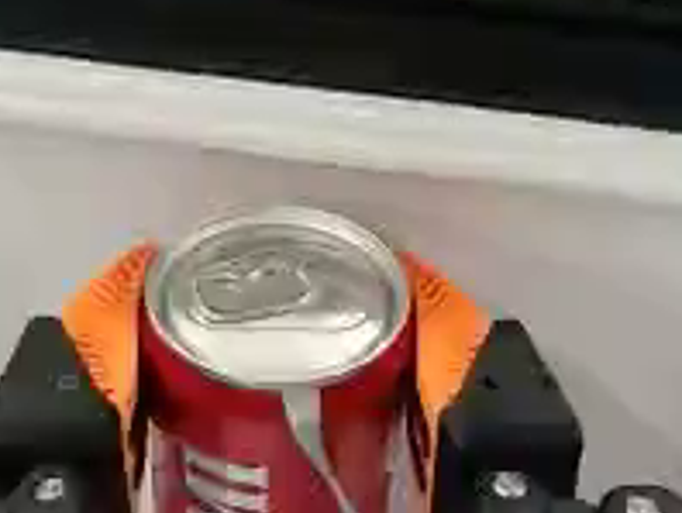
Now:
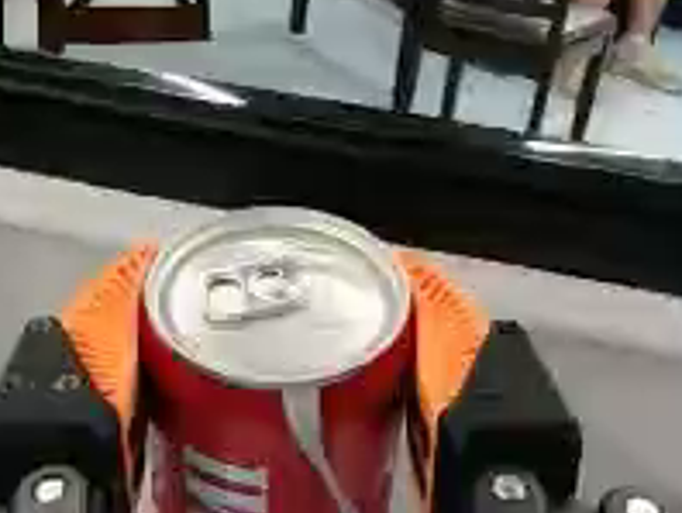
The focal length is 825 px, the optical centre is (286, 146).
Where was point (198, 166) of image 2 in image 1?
[61, 6]
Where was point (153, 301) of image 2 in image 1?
moved
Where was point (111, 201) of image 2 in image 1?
out of view
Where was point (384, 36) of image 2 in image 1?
out of view
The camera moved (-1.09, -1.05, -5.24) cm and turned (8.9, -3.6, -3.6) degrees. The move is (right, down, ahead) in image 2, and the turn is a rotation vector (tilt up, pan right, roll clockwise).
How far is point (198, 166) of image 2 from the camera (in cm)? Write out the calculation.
In image 1: (61, 6)
Lens distortion: small
With the camera's turn undone = (61, 6) rotated by (-8.9, 3.6, 3.6) degrees = (124, 125)
Shift in x = 124 - 198 = -74 px
Pixels from centre = 124 - 286 = -162 px
Depth = (focal length * move right - pixels from centre * move ahead) / shift = (825 * (-1.09) - (-162) * (-5.24)) / (-74) = (-899.25 - 848.88) / (-74) = -1748.13 / (-74) = 23.6 cm
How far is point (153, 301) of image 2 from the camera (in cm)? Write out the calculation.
In image 1: it moved, so can't triangulate
Depth ~ 16.5 cm
